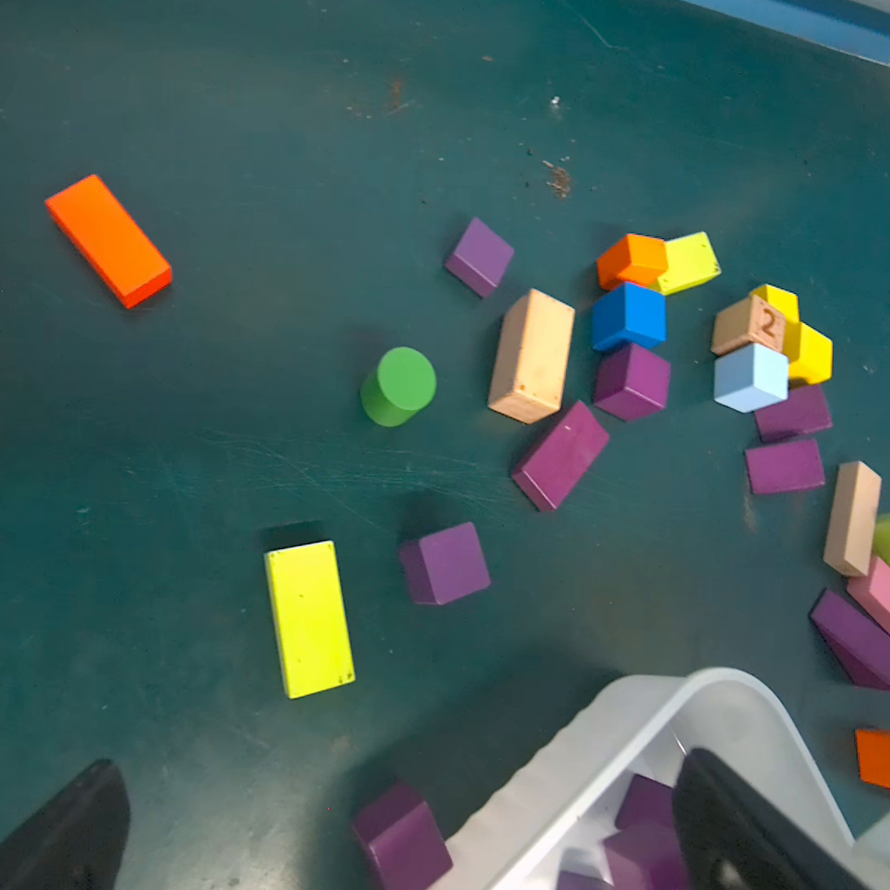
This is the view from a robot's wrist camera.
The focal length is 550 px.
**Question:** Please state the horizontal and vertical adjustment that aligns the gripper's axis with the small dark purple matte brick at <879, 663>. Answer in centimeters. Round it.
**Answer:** Right by 31 cm / down by 18 cm

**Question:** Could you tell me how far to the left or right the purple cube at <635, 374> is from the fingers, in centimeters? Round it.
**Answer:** Right by 13 cm

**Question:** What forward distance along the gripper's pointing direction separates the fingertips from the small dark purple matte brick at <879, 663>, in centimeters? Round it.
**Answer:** 20 cm

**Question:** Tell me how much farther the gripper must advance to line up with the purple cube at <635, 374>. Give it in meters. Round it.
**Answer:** 0.23 m

